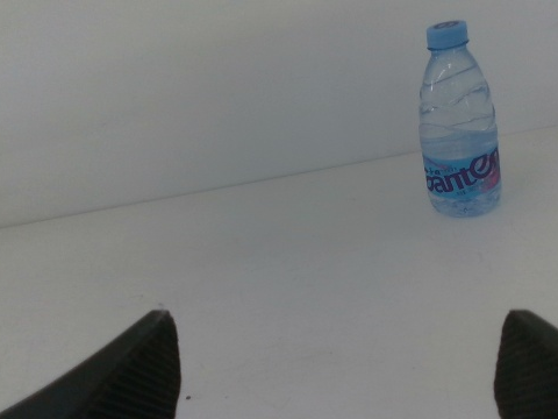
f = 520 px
How far left or right should I steer the arm to line up with the bottle at (456, 108) in inches? Leave out the unit. Use signs: + is right.

4.4

How far does the camera sit from the bottle at (456, 108) in inches? Leave out the unit.

16.9

